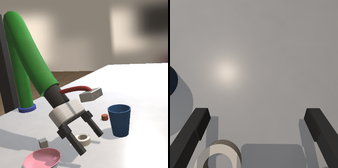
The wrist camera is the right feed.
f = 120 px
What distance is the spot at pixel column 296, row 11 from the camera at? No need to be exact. 20 centimeters
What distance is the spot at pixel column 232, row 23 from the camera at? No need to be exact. 18 centimeters
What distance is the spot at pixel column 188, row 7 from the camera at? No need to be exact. 18 centimeters
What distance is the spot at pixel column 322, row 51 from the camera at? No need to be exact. 19 centimeters
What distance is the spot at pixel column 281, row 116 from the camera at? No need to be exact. 16 centimeters
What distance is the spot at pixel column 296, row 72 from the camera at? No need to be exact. 17 centimeters
